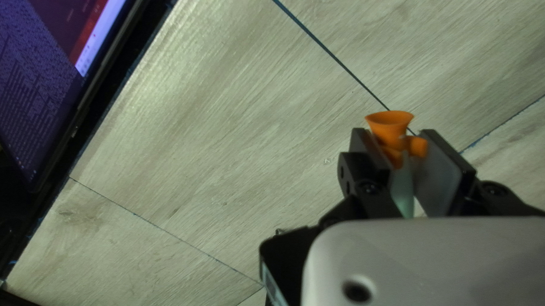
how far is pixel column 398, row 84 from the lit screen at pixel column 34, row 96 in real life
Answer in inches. 14.6 inches.
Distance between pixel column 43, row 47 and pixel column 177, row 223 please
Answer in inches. 9.6 inches.
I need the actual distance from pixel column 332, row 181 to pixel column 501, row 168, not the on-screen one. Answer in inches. 7.2 inches.
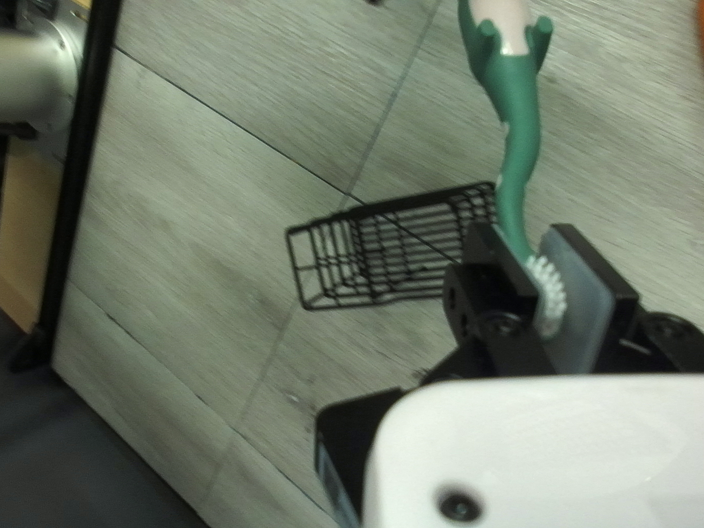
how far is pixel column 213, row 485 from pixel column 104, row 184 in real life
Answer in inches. 14.9 inches.
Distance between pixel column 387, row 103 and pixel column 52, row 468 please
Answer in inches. 25.6 inches.
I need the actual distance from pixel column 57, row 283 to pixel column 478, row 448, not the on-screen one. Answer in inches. 27.7 inches.
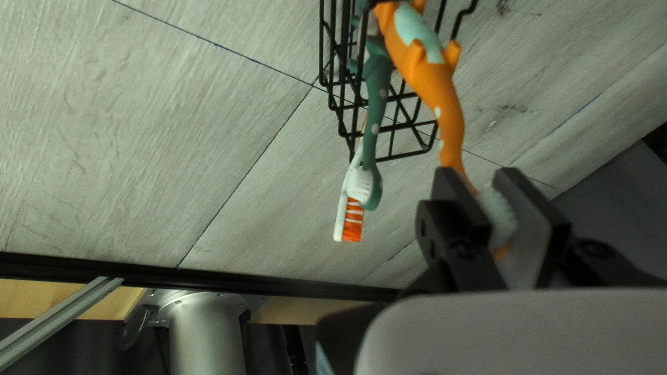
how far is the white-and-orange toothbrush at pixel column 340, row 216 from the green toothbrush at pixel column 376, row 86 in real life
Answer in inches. 3.1 inches.
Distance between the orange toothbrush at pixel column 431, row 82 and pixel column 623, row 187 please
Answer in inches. 25.7 inches.
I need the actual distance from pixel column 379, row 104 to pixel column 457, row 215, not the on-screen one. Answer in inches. 4.4 inches.
